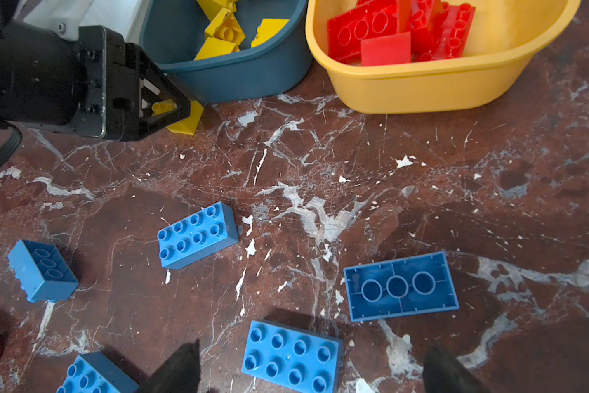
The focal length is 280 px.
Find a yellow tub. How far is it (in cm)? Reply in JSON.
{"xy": [435, 86], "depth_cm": 18.6}
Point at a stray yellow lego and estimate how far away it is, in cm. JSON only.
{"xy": [189, 124], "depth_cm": 28.7}
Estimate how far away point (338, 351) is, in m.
0.178
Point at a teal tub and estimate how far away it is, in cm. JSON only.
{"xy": [248, 72], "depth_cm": 23.3}
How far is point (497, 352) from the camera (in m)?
0.169
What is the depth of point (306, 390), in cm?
17.4
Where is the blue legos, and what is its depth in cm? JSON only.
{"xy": [42, 269], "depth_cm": 26.5}
